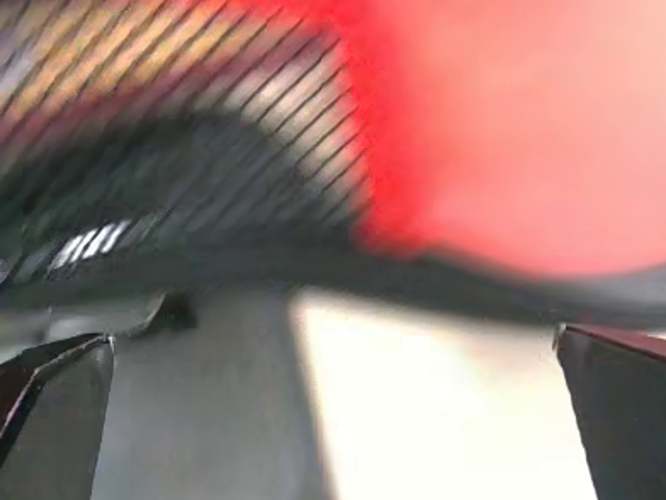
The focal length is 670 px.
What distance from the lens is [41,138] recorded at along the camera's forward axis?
126 millimetres

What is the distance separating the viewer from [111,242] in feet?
0.451

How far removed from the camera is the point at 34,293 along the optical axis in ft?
0.437

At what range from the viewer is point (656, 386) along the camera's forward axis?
0.282ft

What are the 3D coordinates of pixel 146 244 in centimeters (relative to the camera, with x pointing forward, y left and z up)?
(13.9, 3.9, 0.1)

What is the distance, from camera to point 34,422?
0.071 m

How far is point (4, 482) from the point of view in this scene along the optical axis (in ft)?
0.207

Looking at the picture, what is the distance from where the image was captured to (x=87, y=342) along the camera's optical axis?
0.096m

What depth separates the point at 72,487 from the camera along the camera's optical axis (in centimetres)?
8.2

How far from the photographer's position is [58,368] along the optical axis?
81mm

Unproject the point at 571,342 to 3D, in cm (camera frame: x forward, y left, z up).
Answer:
(10.8, -3.7, -1.5)
